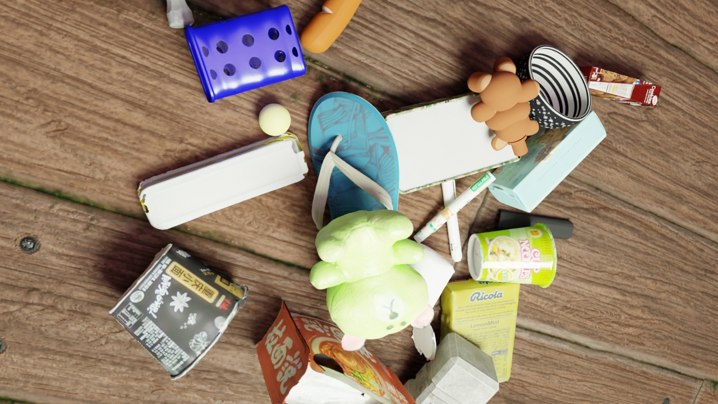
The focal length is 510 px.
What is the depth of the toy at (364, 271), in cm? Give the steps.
Edge pixels: (347, 213), (389, 334)
True size ≈ 16.2 cm
Apparent size = √((389 − 347)² + (334 − 213)²) = 128 px
Depth = focal length × true size ÷ apparent size = 510 × 16.2 ÷ 128 = 64.5 cm
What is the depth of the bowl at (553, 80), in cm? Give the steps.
Edge pixels: (541, 45), (566, 126)
True size ≈ 12.4 cm
Apparent size = √((566 − 541)² + (126 − 45)²) = 85 px
Depth = focal length × true size ÷ apparent size = 510 × 12.4 ÷ 85 = 74.4 cm
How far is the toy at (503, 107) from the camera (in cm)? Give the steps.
Edge pixels: (501, 57), (501, 149)
True size ≈ 12.5 cm
Apparent size = 149 − 57 = 92 px
Depth = focal length × true size ÷ apparent size = 510 × 12.5 ÷ 92 = 69.3 cm
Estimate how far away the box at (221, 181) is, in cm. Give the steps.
Edge pixels: (142, 208), (304, 154)
True size ≈ 21.6 cm
Apparent size = √((304 − 142)² + (208 − 154)²) = 171 px
Depth = focal length × true size ÷ apparent size = 510 × 21.6 ÷ 171 = 64.4 cm
